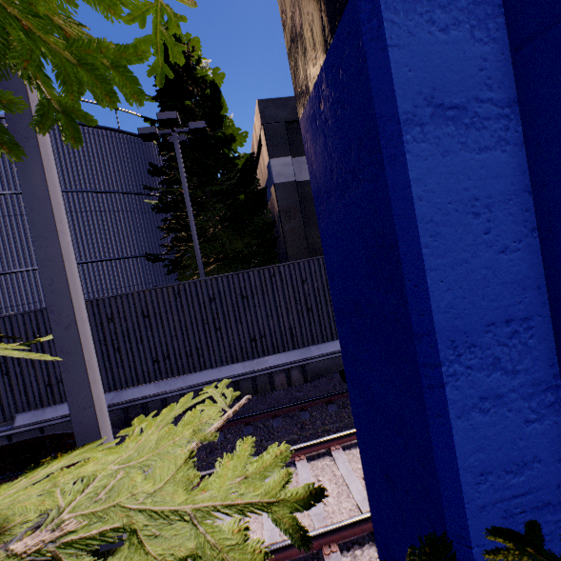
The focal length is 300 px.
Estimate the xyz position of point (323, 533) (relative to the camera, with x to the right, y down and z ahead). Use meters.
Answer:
(0.62, 3.58, 4.36)

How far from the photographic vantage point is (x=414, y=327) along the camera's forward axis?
1034 mm

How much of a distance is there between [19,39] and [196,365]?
761 centimetres

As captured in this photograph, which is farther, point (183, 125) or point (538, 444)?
point (183, 125)

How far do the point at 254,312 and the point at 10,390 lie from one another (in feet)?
20.0

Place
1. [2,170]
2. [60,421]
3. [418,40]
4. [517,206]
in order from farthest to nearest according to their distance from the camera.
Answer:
[2,170]
[60,421]
[517,206]
[418,40]

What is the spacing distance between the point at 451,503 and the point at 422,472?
135mm

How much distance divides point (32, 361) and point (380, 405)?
900 cm

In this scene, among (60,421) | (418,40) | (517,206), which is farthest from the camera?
(60,421)

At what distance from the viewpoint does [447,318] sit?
1.00m

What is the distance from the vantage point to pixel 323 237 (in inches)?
72.7

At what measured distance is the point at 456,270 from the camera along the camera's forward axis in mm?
1003

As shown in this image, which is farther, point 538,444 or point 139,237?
point 139,237

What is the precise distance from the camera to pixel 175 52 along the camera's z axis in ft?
5.29

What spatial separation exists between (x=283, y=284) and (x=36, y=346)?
6.20 metres

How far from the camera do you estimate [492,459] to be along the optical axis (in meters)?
1.04

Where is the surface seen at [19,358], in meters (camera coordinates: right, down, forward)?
(-6.26, 1.87, 7.55)

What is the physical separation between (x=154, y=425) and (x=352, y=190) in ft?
6.33

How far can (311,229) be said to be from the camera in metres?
13.2

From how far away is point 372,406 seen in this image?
1.57 m

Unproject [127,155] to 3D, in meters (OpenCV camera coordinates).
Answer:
(-7.51, -6.15, 15.09)

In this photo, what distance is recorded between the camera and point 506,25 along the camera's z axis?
1005 millimetres

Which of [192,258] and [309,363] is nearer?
[309,363]
